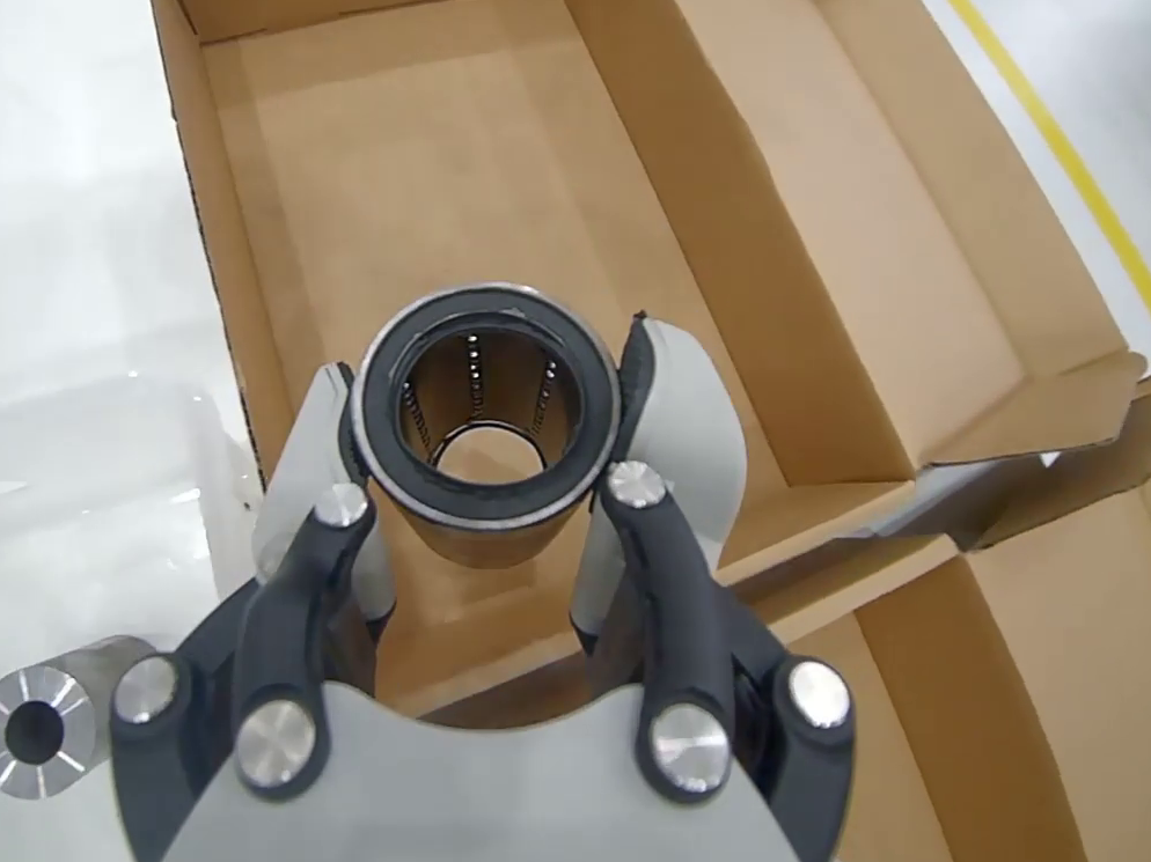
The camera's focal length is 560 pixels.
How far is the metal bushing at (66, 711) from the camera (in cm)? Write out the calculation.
True size ≈ 3.5 cm
Edges: (48, 659), (87, 771)
Size in pixels = √((87 − 48)² + (771 − 659)²) = 119 px
Depth = focal length × true size / size in pixels = 560 × 3.5 / 119 = 16.5 cm
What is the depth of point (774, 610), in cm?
18.2
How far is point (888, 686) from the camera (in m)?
0.229
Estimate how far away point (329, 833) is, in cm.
5.1
